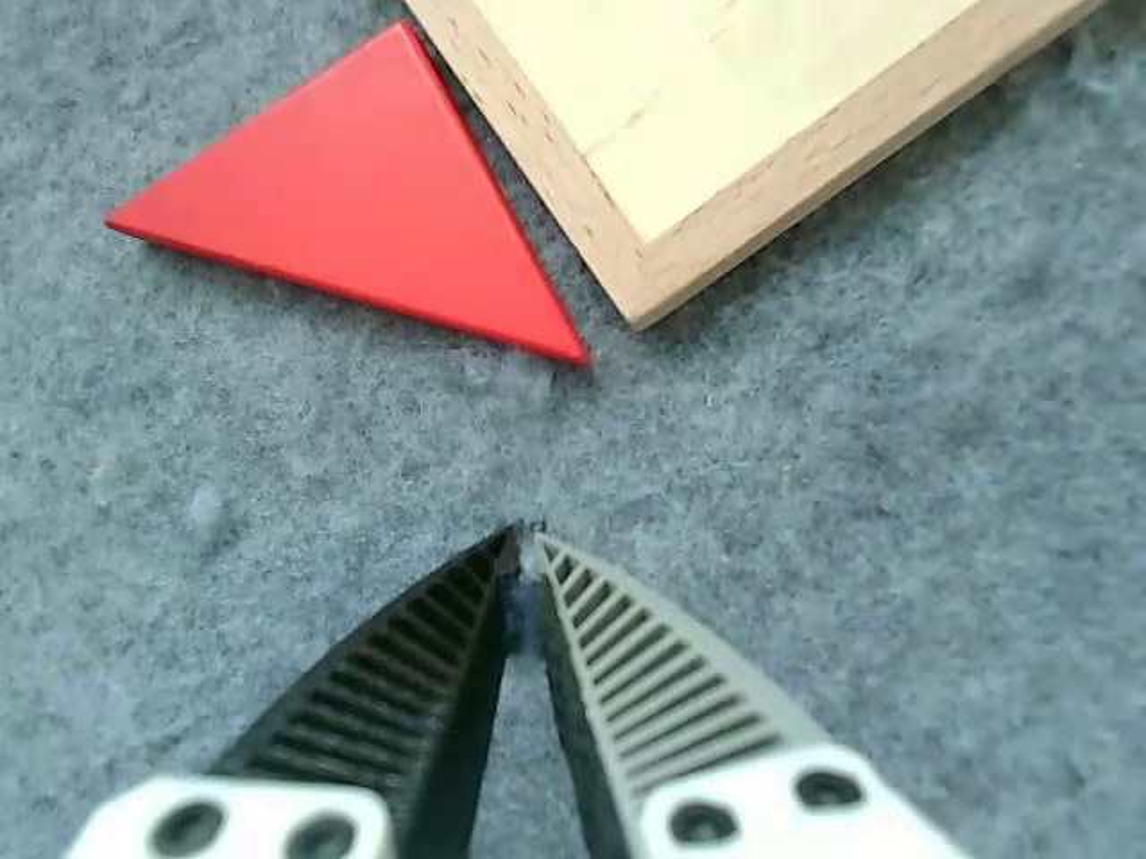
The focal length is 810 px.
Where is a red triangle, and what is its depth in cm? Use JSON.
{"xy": [355, 192], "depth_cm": 14.1}
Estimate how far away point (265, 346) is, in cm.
15.3
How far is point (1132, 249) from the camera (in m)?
0.121
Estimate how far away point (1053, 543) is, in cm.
12.1
